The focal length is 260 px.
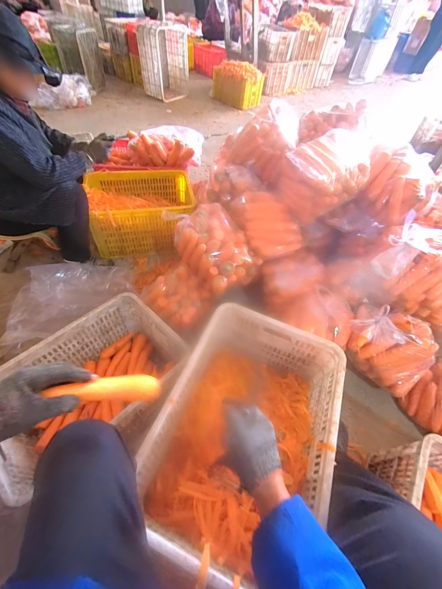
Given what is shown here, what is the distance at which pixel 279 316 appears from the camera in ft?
3.55

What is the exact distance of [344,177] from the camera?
883 millimetres

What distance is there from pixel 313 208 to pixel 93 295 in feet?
3.10

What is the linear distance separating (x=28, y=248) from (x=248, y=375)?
1168 millimetres

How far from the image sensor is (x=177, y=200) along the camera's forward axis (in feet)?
4.97

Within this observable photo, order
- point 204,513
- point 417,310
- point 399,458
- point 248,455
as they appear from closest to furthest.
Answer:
point 248,455 < point 204,513 < point 399,458 < point 417,310

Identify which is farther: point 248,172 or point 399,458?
point 248,172

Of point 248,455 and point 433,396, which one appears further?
point 433,396

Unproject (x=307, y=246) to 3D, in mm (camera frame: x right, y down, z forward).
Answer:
(408, -227, 1231)

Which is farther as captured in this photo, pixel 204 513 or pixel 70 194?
pixel 70 194

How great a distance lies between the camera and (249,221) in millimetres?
1020

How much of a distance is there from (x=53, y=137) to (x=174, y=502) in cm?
145.7

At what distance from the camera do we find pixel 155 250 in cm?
136.5

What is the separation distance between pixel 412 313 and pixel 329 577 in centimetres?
84.4

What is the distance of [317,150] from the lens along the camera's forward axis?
2.902 ft

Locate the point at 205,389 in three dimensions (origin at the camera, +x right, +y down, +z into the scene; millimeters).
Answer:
(-50, 313, 852)

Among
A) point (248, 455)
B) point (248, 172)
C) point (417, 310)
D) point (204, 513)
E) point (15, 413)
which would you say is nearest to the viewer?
point (15, 413)

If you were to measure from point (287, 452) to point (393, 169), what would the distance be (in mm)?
1075

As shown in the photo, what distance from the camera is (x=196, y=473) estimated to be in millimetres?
724

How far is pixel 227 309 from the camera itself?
854 mm

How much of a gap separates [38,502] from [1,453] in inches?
14.18

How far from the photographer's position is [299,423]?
0.80 metres

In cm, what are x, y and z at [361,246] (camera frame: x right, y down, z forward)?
(60.6, -20.9, 112.3)
